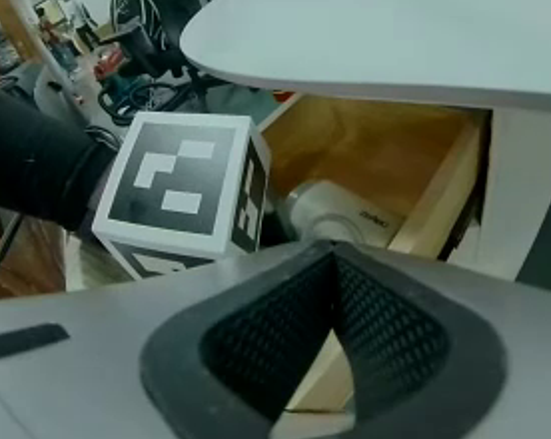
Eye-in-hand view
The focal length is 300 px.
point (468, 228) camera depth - 304mm
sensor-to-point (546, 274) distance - 669mm
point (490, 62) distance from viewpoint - 86mm
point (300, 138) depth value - 376mm
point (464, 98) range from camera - 90mm
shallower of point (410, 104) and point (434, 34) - point (434, 34)
